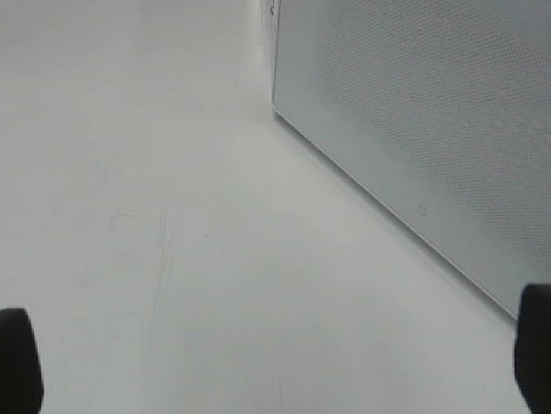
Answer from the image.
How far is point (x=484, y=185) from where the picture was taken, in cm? 37.4 centimetres
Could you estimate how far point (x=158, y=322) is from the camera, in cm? 40.5 centimetres
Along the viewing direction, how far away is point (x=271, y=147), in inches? 20.5 inches
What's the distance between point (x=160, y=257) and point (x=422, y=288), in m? 0.192 metres
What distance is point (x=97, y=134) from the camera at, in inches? 20.5 inches
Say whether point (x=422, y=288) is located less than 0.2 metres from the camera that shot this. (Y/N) N
